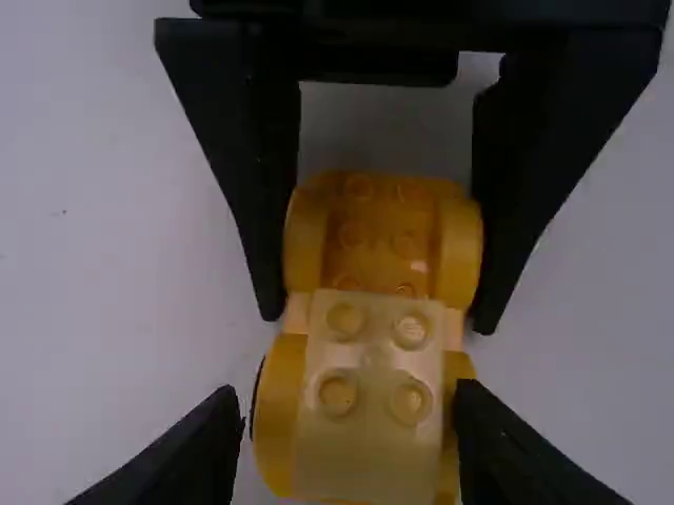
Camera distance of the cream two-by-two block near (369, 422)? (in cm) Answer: Roughly 9.0 cm.
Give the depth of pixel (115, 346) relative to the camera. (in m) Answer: Its depth is about 0.136 m.
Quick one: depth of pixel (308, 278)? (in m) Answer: That's 0.114 m.
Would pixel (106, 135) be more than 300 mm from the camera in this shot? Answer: no
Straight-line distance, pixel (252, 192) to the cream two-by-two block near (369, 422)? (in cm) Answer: It comes to 5.9 cm.
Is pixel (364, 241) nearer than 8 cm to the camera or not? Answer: no
